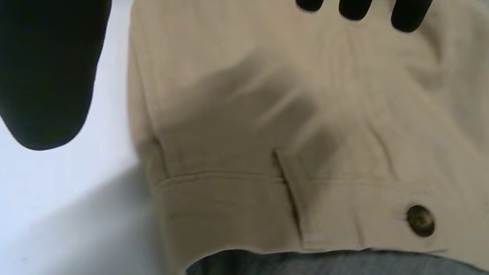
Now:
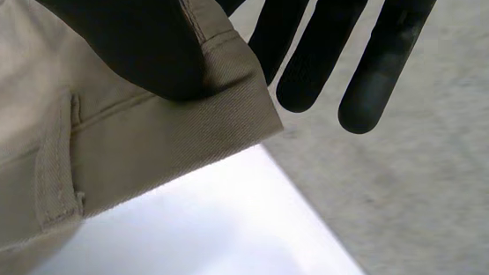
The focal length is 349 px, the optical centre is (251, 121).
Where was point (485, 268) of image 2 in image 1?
out of view
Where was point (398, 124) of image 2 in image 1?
out of view
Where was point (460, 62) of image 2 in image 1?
out of view
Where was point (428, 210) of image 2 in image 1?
out of view
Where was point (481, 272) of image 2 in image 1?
out of view
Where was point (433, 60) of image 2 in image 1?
out of view
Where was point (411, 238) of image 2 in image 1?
out of view
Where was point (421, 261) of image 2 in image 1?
out of view
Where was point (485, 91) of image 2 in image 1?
out of view
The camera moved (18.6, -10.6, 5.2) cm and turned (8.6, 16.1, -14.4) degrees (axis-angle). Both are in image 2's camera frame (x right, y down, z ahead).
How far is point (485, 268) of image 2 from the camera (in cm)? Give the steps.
In image 1: out of view, so can't triangulate
Depth by eye ≈ 59.8 cm
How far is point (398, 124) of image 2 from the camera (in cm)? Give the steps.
In image 1: out of view, so can't triangulate
Depth by eye ≈ 61.2 cm
